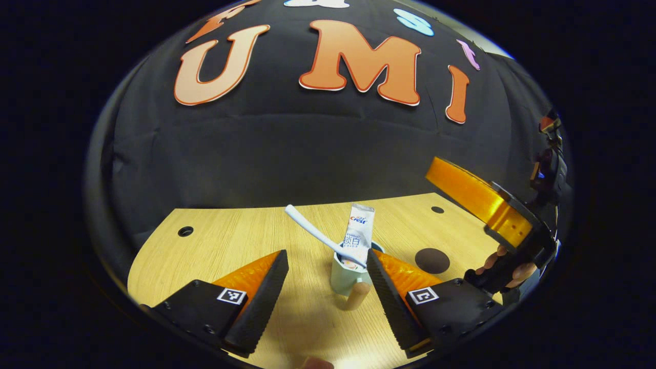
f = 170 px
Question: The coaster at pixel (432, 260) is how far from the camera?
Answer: 0.31 meters

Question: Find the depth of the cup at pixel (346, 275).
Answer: 0.21 meters

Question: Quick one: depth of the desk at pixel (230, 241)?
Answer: 0.36 meters

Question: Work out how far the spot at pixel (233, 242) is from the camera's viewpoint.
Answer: 0.35 meters

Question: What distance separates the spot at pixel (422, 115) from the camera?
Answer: 0.43 meters

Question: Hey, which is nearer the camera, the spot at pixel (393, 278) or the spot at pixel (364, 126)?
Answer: the spot at pixel (393, 278)

